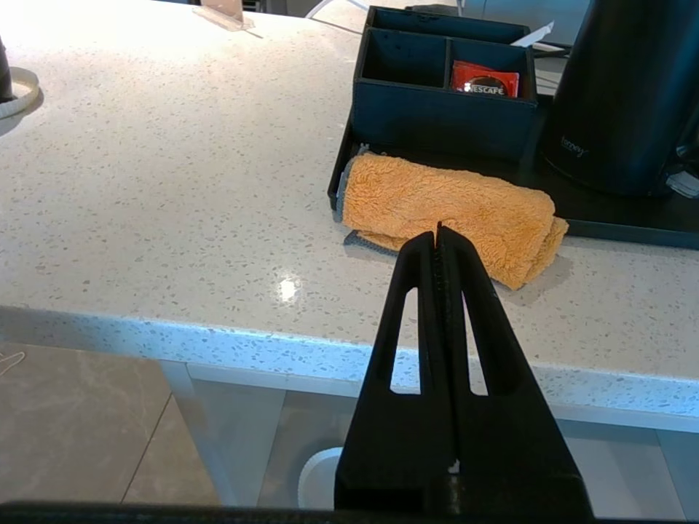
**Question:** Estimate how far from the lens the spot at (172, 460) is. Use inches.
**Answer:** 42.1 inches

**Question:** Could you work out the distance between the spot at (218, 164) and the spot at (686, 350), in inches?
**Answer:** 14.9 inches

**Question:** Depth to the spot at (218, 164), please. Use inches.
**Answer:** 16.1 inches

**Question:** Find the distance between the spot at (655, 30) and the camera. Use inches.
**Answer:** 12.4 inches

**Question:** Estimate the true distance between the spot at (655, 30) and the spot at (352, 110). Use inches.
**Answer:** 9.5 inches

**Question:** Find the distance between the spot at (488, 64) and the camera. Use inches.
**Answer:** 17.9 inches

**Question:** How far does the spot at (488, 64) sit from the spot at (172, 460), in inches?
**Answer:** 40.3 inches

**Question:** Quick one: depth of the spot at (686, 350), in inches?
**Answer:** 11.2 inches

